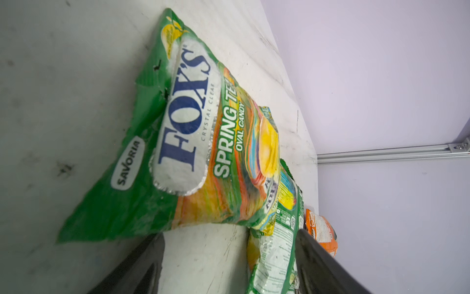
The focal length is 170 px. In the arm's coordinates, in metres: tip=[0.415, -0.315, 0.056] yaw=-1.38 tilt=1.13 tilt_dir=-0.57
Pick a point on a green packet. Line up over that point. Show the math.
Green packet: at (194, 170)
Where the gripper would land: (185, 231)
Error right in the picture ≈ -0.023 m, ignoring height (the point only appears right of the landing spot because of the viewpoint)
Error up in the picture ≈ 0.036 m
Picture right, in the arm's axes = (cos(yaw), sin(yaw)) = (cos(-1.38), sin(-1.38)) = (0.190, -0.982)
Picture up, in the arm's axes = (-sin(yaw), cos(yaw)) = (0.982, 0.190)
Move = error right × picture right + error up × picture up = -0.023 × (0.190, -0.982) + 0.036 × (0.982, 0.190) = (0.031, 0.029) m
Goal = tip + move = (0.415, -0.315) + (0.031, 0.029) = (0.446, -0.286) m
Distance to move = √(0.031² + 0.029²) = 0.042 m
Lined up before the move (within 0.02 m)? 0.042 ≥ 0.02, so no
